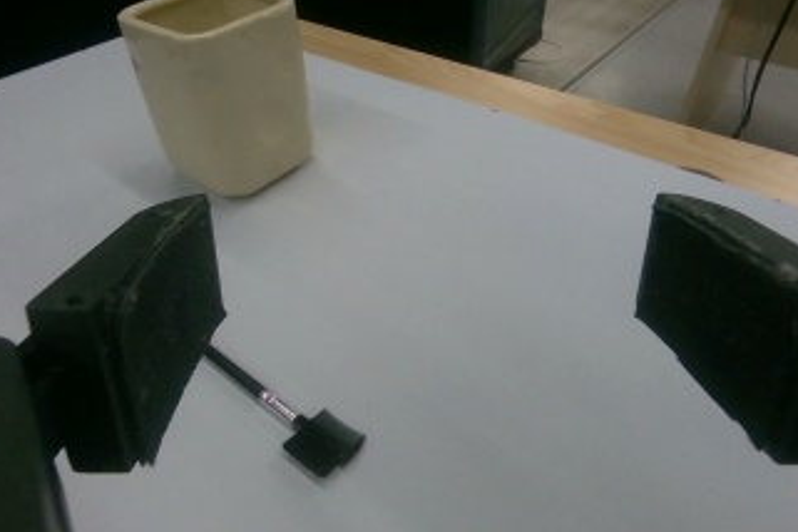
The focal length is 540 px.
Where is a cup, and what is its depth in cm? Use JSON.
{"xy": [212, 38], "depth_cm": 27.6}
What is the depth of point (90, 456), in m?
0.072
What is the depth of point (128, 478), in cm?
21.3
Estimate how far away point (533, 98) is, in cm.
48.7
